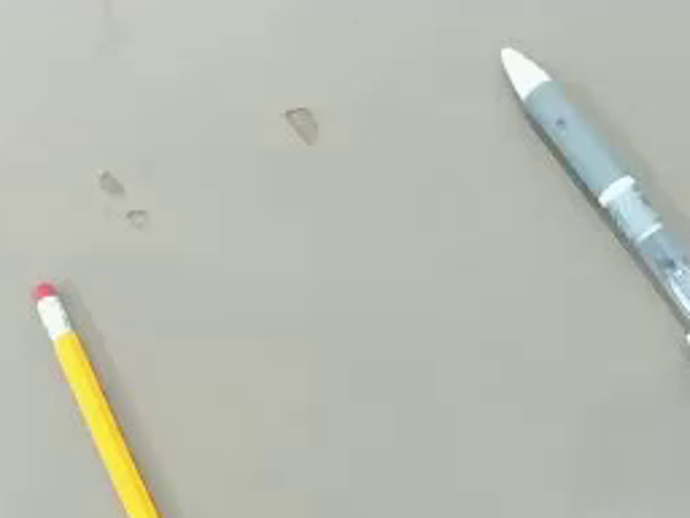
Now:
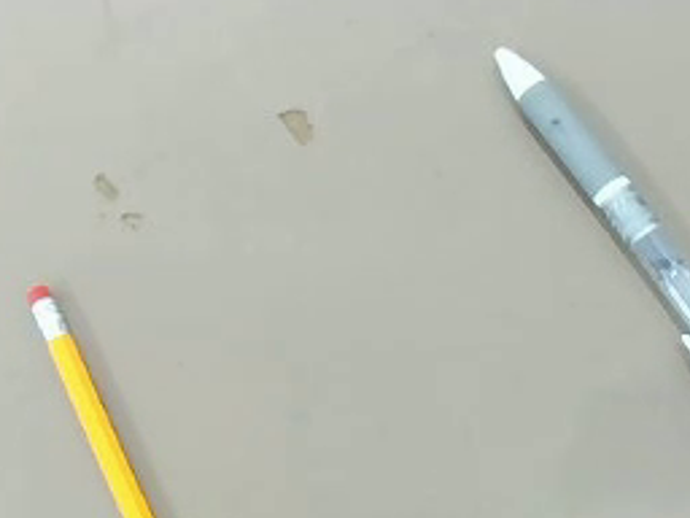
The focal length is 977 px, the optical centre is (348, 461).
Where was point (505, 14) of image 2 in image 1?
[507, 15]
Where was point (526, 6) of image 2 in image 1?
[532, 7]
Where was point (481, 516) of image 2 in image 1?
[485, 515]
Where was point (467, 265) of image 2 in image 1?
[472, 265]
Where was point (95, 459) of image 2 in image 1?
[99, 458]
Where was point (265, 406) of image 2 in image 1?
[270, 404]
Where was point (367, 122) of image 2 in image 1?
[373, 122]
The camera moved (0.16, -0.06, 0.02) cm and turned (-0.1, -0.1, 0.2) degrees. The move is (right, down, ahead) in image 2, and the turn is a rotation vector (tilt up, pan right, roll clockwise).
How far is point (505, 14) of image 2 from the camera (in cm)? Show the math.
In image 1: (507, 15)
Lens distortion: too large to triangulate
Depth ~ 26.1 cm
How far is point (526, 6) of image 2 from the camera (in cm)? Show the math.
In image 1: (532, 7)
Lens distortion: too large to triangulate
Depth ~ 26.0 cm
